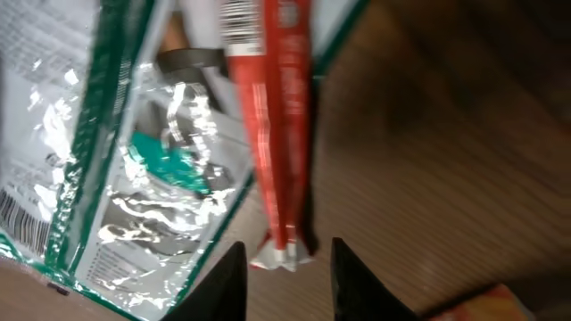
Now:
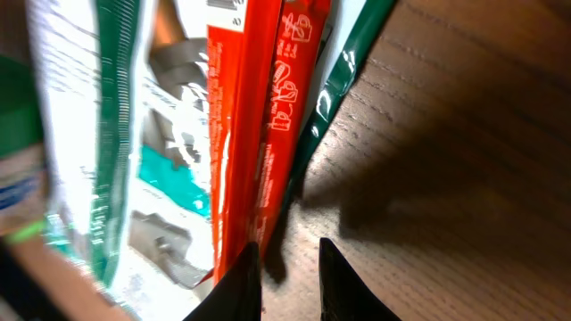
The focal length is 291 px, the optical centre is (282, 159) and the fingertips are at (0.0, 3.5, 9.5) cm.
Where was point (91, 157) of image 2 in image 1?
[65, 141]
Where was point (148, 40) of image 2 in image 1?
[156, 45]
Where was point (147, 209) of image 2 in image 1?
[129, 189]
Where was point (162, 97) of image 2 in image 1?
[165, 92]
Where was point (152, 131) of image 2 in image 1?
[148, 120]
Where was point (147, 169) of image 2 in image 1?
[138, 154]
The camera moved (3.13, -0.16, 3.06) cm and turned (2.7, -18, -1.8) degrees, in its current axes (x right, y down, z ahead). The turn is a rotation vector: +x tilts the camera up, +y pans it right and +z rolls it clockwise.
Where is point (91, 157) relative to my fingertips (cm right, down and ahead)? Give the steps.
In image 1: (65, 141)
Lens distortion: small
Without the rotation = (65, 141) rotated by (-2.7, 18, 1.8) degrees = (184, 152)
Disparity in x = 184 - 91 = 93 px
Pixels from centre = 184 - 282 = -98 px
Depth = (focal length * move right - pixels from centre * move ahead) / disparity = (291 * 3.13 - (-98) * 3.06) / 93 = (910.83 - (-299.88)) / 93 = 1210.71 / 93 = 13.0 cm
Right of the camera: about -8.7 cm
Down from the camera: about -0.1 cm
From the fingertips = (right, down, depth) - fingertips = (-8.7, -0.1, 13.0) - (0.0, 3.5, 9.5) = (-8.7, -3.6, 3.5) cm
Between the fingers? no
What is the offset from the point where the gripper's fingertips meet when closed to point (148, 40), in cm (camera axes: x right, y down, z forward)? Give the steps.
In image 1: (156, 45)
Lens distortion: small
Without the rotation = (156, 45) rotated by (-2.7, 18, 1.8) degrees = (259, 66)
Disparity in x = 259 - 148 = 111 px
Pixels from centre = 259 - 282 = -23 px
Depth = (focal length * move right - pixels from centre * move ahead) / disparity = (291 * 3.13 - (-23) * 3.06) / 111 = (910.83 - (-70.38)) / 111 = 981.21 / 111 = 8.8 cm
Right of the camera = (x - centre x) * depth / focal length = (148 - 282) * 8.8 / 291 = -4.1 cm
Down from the camera = (y - centre y) * depth / focal length = (40 - 159) * 8.8 / 291 = -3.6 cm
From the fingertips = (right, down, depth) - fingertips = (-4.1, -3.6, 8.8) - (0.0, 3.5, 9.5) = (-4.1, -7.1, -0.7) cm
Between the fingers? no
